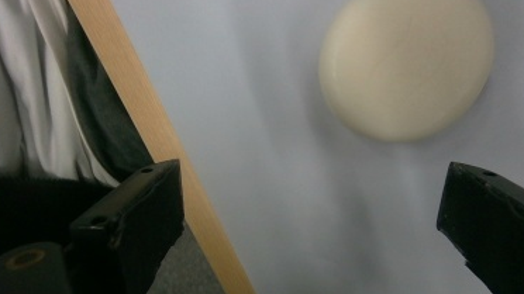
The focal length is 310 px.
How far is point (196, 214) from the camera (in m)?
0.190
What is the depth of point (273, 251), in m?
0.189
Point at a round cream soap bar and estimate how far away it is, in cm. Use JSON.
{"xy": [406, 62], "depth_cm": 11.4}
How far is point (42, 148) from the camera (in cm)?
24.1
